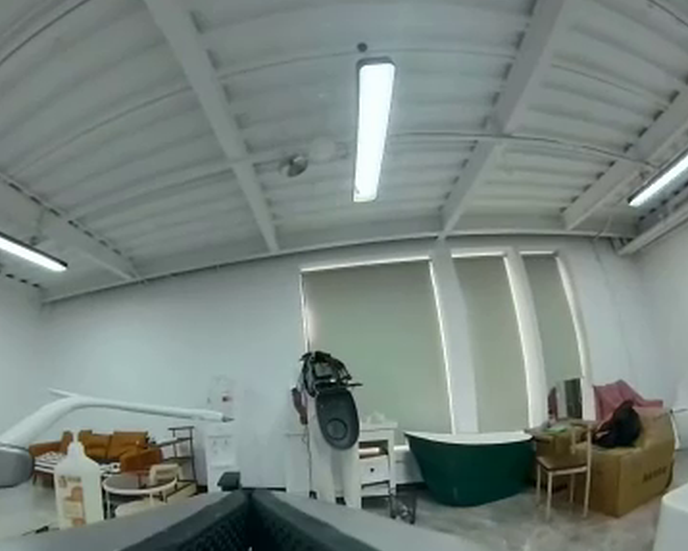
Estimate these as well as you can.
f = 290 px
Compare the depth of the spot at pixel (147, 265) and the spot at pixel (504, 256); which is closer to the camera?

The spot at pixel (147, 265)

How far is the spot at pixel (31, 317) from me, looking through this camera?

9.8 feet

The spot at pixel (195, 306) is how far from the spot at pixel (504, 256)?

14.3 feet

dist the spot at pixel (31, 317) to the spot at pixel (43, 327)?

0.9 feet

